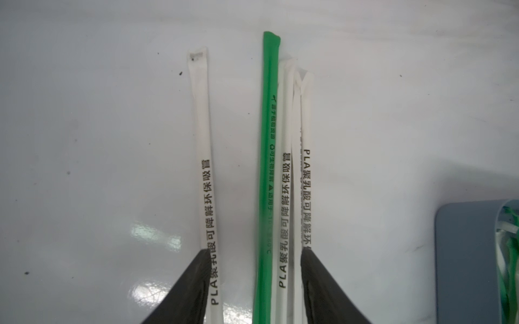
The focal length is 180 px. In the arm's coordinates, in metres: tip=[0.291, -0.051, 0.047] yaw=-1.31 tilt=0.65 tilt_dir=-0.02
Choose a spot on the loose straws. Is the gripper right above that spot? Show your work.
Loose straws: pixel (268, 168)
Spot straight below the gripper: (246, 241)
Gap right in the picture ≈ 0.016 m
Gap up in the picture ≈ 0.049 m
Picture right, in the arm's axes = (cos(yaw), sin(yaw)) = (cos(-1.31), sin(-1.31)) = (0.258, -0.966)
Picture up, in the arm's axes = (-sin(yaw), cos(yaw)) = (0.966, 0.258)
Move = gap right × picture right + gap up × picture up = 0.016 × (0.258, -0.966) + 0.049 × (0.966, 0.258) = (0.051, -0.003) m
New position = tip + move = (0.291, -0.051) + (0.051, -0.003) = (0.342, -0.054) m
Distance to move = √(0.051² + (-0.003)²) = 0.051 m
Lined up (within 0.02 m)? 0.051 ≥ 0.02, so no
